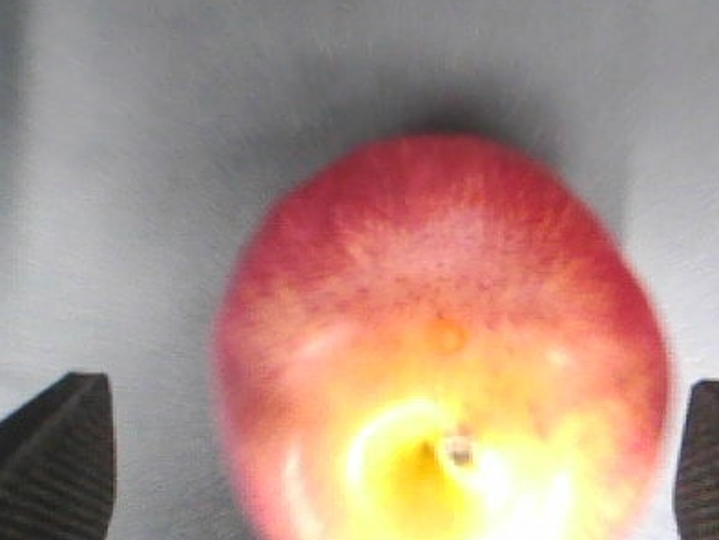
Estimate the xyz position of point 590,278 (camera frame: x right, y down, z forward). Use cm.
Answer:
(3.6, 0.1, 13.8)

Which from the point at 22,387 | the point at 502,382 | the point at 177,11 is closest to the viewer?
the point at 502,382

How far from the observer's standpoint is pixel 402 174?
0.15 metres

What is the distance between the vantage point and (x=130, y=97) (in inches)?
7.46

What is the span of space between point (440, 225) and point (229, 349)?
0.04 meters

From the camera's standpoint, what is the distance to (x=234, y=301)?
14.8cm

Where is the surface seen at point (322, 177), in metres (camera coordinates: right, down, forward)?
(-0.006, -0.016, 0.154)

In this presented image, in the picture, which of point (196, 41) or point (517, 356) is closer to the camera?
point (517, 356)

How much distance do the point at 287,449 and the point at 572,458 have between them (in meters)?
0.04

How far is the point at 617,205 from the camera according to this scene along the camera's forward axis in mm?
182

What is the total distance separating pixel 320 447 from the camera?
0.444 feet

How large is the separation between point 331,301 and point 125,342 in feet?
0.27

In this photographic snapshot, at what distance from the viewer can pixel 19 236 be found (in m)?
0.20

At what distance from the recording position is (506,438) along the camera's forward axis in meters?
0.13

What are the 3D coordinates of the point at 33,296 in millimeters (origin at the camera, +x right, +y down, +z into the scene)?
(-70, 5, 202)

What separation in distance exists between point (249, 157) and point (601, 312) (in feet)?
0.28

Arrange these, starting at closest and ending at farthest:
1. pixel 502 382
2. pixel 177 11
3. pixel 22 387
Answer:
pixel 502 382
pixel 177 11
pixel 22 387

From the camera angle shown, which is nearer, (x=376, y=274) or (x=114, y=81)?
(x=376, y=274)

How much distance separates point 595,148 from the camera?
7.09 inches

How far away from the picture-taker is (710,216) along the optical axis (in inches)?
7.12

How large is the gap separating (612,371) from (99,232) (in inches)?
4.50

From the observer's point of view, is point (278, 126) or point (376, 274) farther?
point (278, 126)

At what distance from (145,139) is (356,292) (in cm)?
7.8
